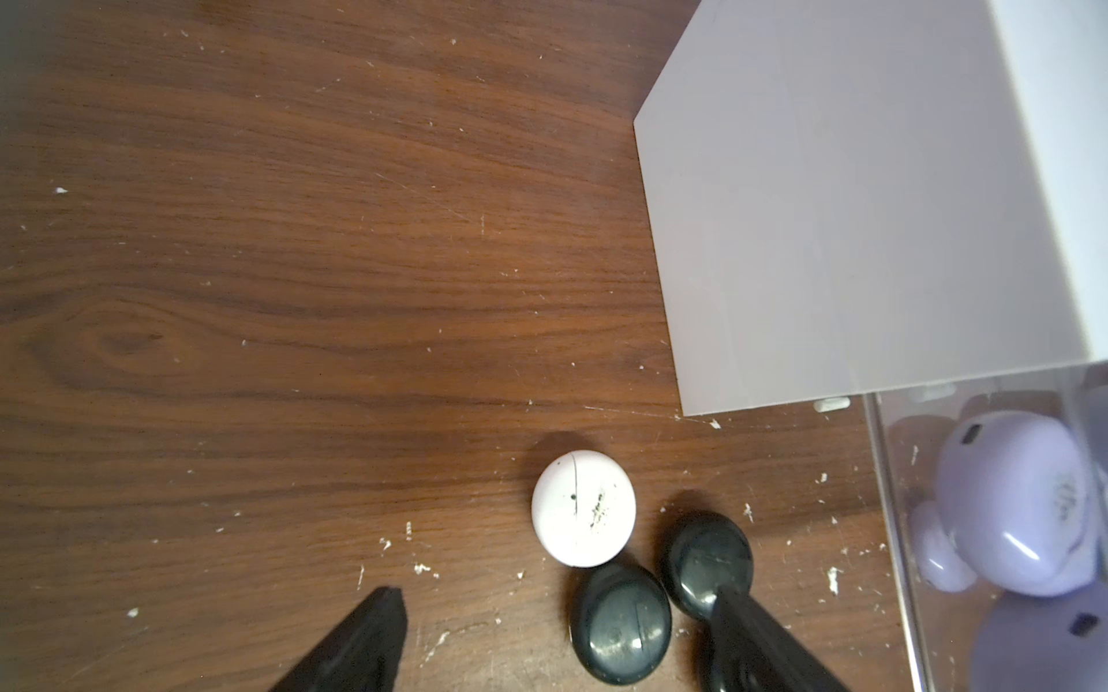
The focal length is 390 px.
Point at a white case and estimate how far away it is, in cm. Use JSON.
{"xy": [582, 507], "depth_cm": 17.3}
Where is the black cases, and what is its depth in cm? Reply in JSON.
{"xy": [622, 624], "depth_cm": 16.9}
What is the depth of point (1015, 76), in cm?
8.4
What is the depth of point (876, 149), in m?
0.110
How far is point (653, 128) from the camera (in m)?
0.215
